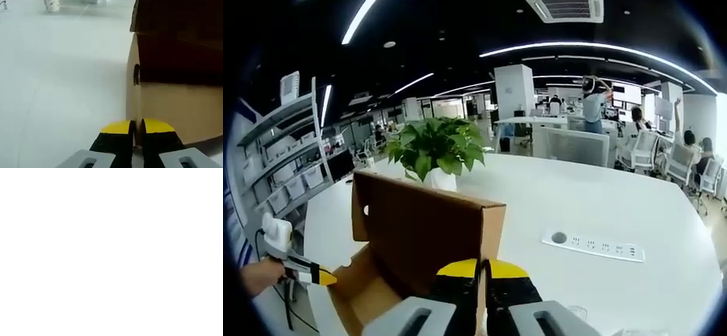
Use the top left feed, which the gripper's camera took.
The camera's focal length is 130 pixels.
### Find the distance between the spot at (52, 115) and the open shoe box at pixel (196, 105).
The spot at (52, 115) and the open shoe box at pixel (196, 105) sit about 25.7 centimeters from each other.

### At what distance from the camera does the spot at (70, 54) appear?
Relative to the camera, the spot at (70, 54) sits at a depth of 27.0 centimeters.

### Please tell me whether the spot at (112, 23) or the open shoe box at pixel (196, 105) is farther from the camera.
Of the spot at (112, 23) and the open shoe box at pixel (196, 105), the one farther from the camera is the spot at (112, 23).

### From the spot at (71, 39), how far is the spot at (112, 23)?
The estimated distance from the spot at (112, 23) to the spot at (71, 39) is 13.1 centimeters.

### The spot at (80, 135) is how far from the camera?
The camera's distance to the spot at (80, 135) comes out to 18.2 centimeters.

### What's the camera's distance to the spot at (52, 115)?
The z-distance from the camera to the spot at (52, 115) is 19.6 centimeters.

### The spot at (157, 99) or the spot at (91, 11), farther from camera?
Of the two, the spot at (157, 99) and the spot at (91, 11), the farther is the spot at (91, 11).

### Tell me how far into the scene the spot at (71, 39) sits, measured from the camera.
Relative to the camera, the spot at (71, 39) sits at a depth of 29.9 centimeters.

